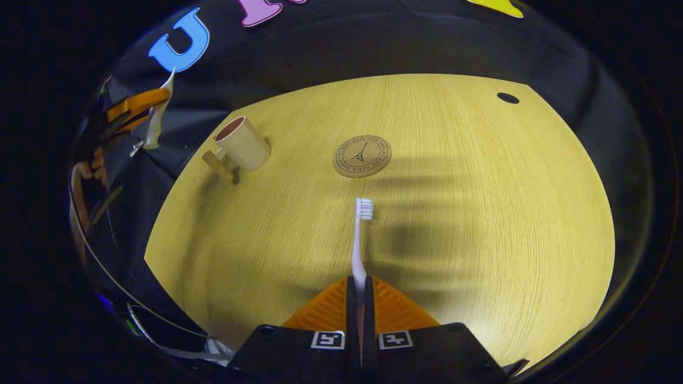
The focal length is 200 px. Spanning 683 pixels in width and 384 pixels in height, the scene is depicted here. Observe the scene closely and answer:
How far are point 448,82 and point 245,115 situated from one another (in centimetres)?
64.3

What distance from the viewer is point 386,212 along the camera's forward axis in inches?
9.17

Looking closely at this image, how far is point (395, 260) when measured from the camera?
19.6cm

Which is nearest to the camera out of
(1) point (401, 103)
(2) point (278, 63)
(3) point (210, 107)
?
(1) point (401, 103)

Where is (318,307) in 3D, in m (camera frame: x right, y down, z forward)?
(-0.015, 0.077, 0.097)

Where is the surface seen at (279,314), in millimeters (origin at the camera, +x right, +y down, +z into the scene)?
(-82, 175, 195)

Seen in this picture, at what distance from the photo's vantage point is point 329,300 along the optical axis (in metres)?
0.105

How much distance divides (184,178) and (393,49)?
767 mm

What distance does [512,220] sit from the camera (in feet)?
0.545

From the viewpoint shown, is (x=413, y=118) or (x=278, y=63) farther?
(x=278, y=63)

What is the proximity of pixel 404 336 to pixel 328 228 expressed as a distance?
0.192m

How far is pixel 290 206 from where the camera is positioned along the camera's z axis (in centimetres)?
28.6

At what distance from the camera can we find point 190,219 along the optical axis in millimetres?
368

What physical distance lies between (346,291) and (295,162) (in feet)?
0.908

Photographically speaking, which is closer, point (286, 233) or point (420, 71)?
point (286, 233)

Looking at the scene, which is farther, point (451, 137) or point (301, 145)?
point (301, 145)

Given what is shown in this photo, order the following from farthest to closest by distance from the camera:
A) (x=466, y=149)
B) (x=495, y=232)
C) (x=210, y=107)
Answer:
(x=210, y=107) → (x=466, y=149) → (x=495, y=232)

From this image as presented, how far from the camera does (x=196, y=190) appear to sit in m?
0.429

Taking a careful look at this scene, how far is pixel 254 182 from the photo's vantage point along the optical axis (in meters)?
0.348

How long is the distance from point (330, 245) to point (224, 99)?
0.752 m

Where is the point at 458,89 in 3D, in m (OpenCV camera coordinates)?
(0.263, -0.271, 0.332)

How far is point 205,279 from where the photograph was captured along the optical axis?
0.260 m

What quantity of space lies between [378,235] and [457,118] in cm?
27.2
